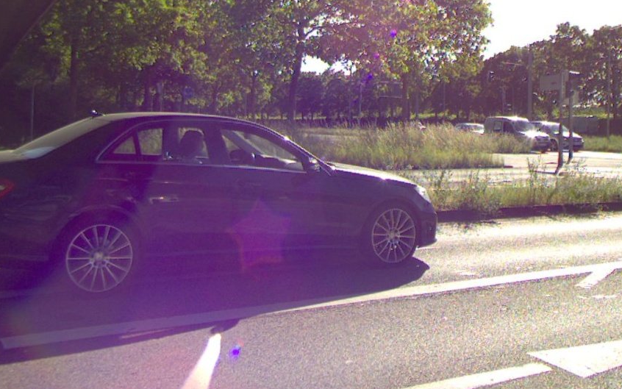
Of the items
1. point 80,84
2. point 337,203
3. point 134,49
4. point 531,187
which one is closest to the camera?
point 337,203

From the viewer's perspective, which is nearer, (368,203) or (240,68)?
(368,203)

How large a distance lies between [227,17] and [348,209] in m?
16.0

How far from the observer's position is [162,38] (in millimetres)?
32909

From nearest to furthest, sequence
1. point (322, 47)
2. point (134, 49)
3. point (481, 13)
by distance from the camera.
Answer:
point (322, 47), point (481, 13), point (134, 49)

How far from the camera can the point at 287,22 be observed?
2216cm

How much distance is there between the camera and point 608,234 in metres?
8.86

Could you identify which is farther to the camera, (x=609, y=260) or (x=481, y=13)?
(x=481, y=13)

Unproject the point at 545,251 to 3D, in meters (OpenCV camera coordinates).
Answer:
(2.47, 0.57, 7.60)

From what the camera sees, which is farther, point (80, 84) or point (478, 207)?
point (80, 84)

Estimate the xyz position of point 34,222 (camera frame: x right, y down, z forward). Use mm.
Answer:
(-2154, 199, 5826)

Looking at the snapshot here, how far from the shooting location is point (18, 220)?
580cm

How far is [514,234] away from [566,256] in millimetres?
1389

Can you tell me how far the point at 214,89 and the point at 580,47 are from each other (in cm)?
3908

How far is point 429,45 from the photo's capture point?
35.6 meters

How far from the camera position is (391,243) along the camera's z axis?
807 centimetres

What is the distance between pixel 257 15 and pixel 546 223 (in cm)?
1686

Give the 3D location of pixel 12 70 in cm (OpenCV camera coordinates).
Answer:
(-1709, -687, 4198)

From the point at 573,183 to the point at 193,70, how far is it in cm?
3625

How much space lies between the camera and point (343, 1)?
882 inches

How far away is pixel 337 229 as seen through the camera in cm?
705

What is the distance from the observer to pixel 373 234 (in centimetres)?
734

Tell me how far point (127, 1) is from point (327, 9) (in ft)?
32.8
